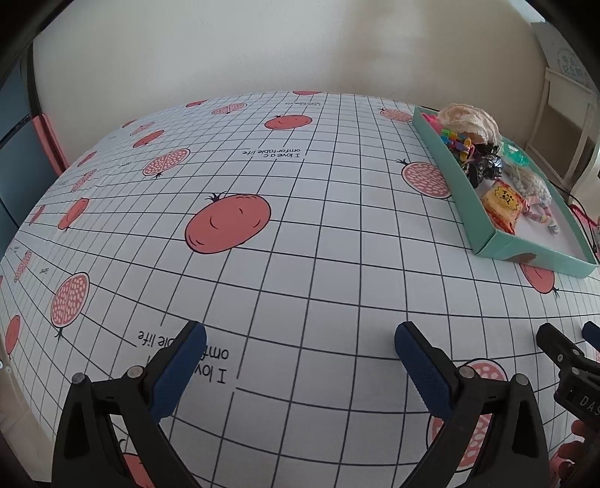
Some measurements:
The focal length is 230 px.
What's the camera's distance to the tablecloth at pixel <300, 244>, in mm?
approximately 142 millimeters
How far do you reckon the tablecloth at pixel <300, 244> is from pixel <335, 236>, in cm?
approximately 2.3 centimeters
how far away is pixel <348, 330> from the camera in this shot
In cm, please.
approximately 10.8 centimeters
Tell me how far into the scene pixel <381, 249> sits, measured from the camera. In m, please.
approximately 0.137 meters
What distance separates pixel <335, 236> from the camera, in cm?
approximately 14.4 centimeters
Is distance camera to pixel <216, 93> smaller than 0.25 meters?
no
